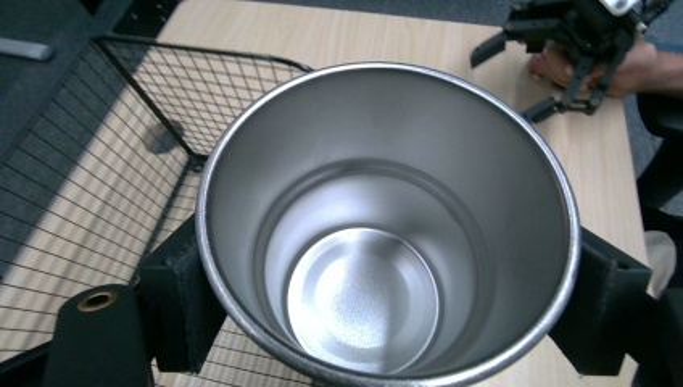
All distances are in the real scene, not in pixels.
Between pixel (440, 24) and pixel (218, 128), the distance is 32 centimetres.
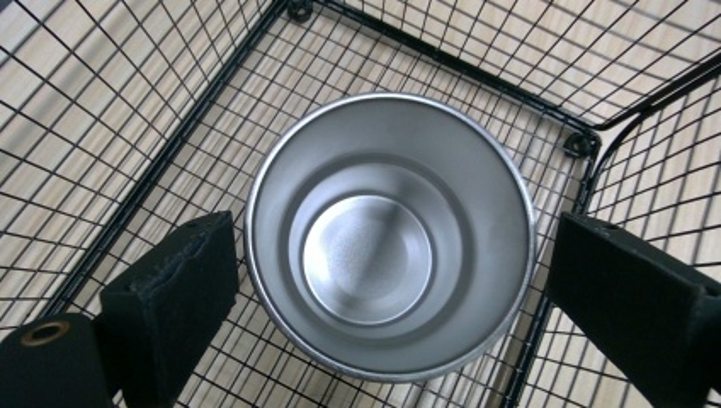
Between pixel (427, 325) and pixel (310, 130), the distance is 7 centimetres.
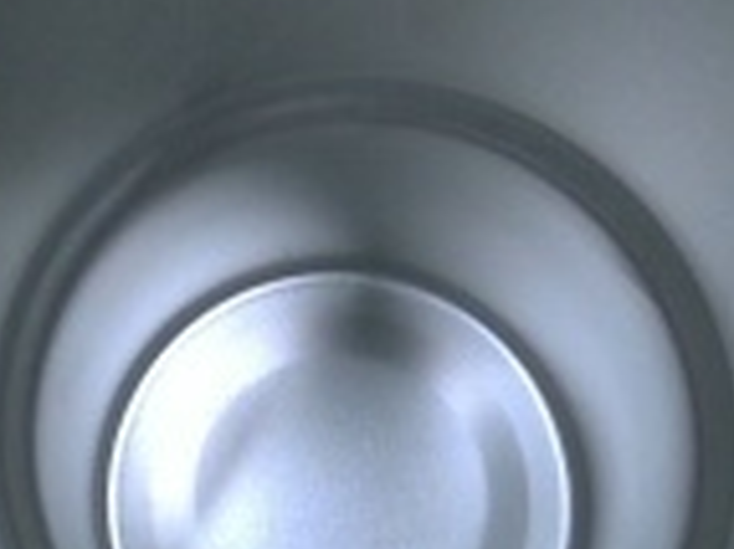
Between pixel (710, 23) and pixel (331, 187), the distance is 4 centimetres.
